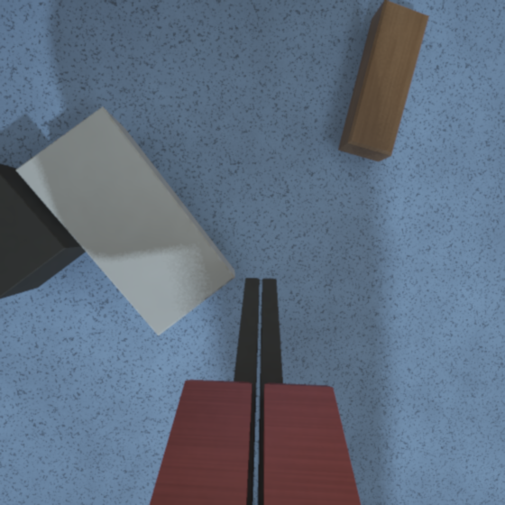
Lining my fingers up with the block near column 30, row 237 takes a sideways move of 3.7 in to the left.
To point right at the block near column 383, row 81, I need to shift 2.2 in to the right and 3.2 in up.
Counting only the direction the gripper points, the block near column 383, row 81 is ahead of the jaw tips by 2.5 in.
The lateral correction needed for the block near column 128, row 219 is to the left.
To be level with the block near column 128, row 219, the gripper must still advance 0.4 in.
The gap from the gripper tips to the spot at column 500, row 225 is around 5.9 in.
